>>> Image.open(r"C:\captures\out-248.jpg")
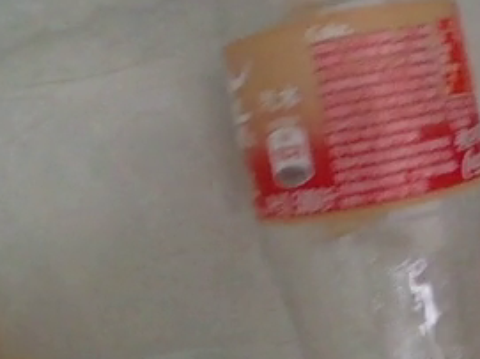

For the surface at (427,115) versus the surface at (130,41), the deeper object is the surface at (130,41).
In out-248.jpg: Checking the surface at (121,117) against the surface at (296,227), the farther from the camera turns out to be the surface at (121,117).
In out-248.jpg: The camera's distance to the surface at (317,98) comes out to 6.0 inches.
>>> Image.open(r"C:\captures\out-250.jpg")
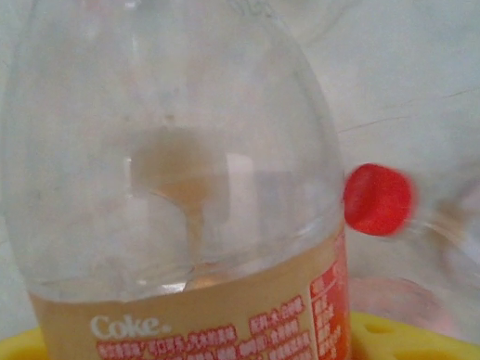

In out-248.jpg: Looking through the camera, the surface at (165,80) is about 8.1 inches away.
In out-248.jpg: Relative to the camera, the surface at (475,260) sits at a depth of 6.4 inches.
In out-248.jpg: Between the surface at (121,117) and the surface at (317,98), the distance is 2.8 inches.
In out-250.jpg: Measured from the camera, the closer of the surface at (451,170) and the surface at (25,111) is the surface at (25,111).
